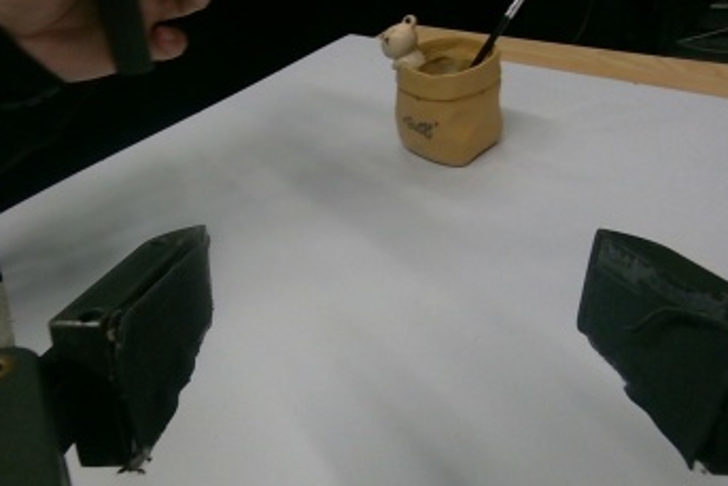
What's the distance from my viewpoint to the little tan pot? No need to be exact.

The picture puts the little tan pot at a depth of 326 mm.

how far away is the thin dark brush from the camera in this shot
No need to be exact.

The distance between the lens and the thin dark brush is 323 mm.

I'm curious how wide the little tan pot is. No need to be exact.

The span of the little tan pot from edge to edge is 75 mm.

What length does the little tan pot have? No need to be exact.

Tip to tip, the little tan pot measures about 106 mm.

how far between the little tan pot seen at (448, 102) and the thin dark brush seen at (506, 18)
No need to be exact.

The estimated distance from the thin dark brush to the little tan pot is 71 mm.

